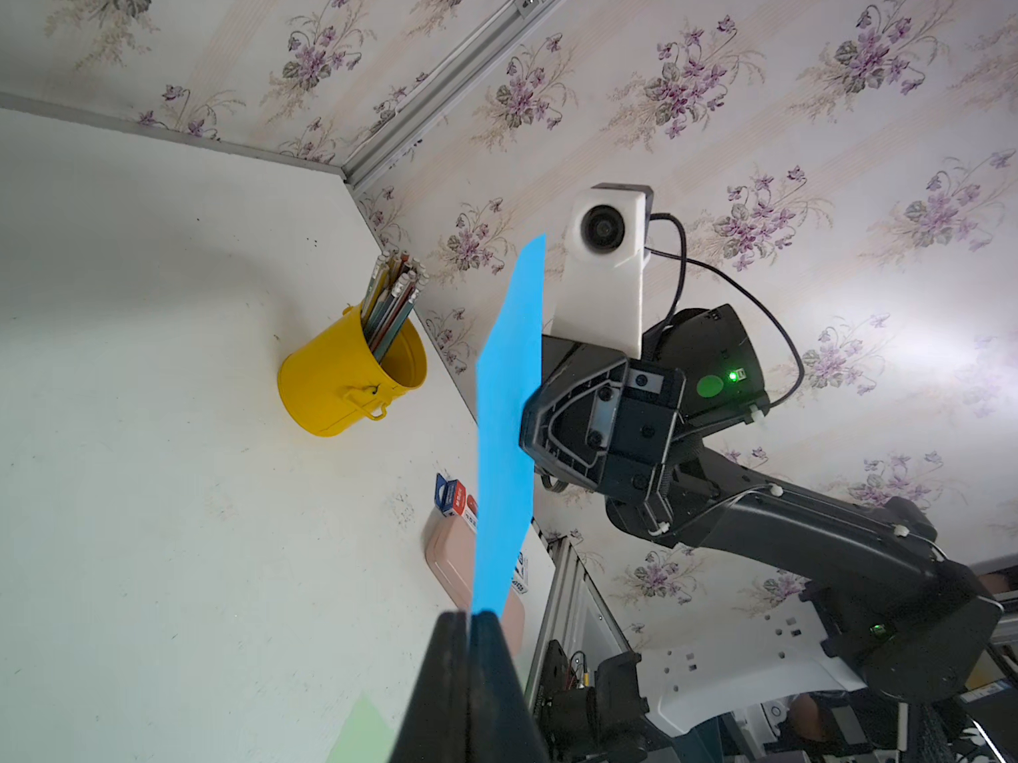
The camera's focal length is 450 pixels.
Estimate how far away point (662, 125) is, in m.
0.661
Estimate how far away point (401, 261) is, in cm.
36.9
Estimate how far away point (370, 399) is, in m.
0.413
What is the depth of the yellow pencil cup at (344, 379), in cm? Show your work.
True size ≈ 14.4 cm
Endpoints: (295, 420), (412, 325)
Size in pixels = √((412 - 295)² + (420 - 325)²) = 151 px
Distance from the camera = focal length × true size / size in pixels = 450 × 14.4 / 151 = 42.9 cm
